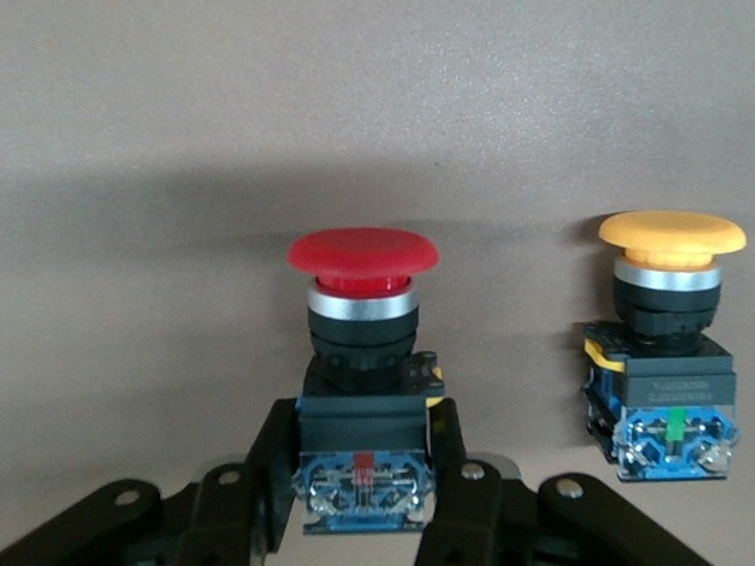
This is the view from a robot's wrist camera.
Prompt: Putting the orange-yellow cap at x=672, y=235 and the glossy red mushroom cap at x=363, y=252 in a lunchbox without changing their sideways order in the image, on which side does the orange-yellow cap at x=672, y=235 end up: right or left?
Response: Right.

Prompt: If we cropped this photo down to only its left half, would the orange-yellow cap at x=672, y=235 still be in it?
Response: No.

